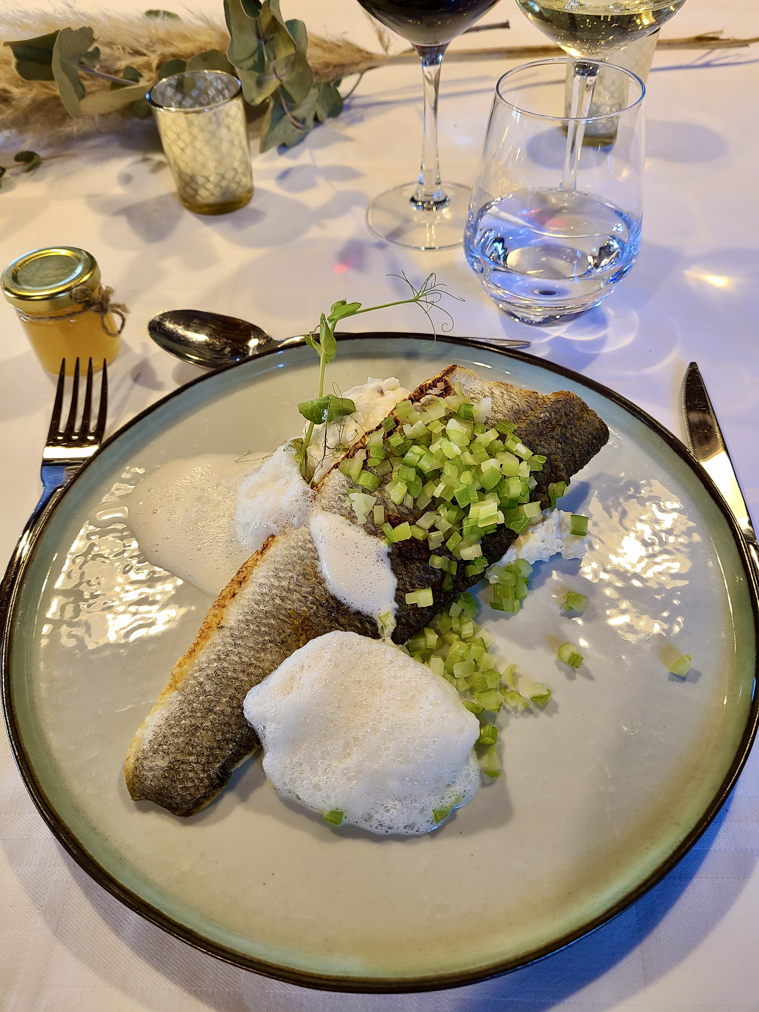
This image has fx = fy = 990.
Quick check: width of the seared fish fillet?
approx. 0.053m
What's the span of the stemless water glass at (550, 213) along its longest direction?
approx. 0.114m
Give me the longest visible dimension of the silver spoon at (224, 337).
approx. 0.165m
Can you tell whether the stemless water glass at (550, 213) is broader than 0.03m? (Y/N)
Y
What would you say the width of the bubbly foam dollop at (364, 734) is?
approx. 0.074m
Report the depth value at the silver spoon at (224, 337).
approx. 0.433m
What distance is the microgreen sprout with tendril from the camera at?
approx. 0.380m
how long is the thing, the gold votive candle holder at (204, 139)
approx. 0.073m
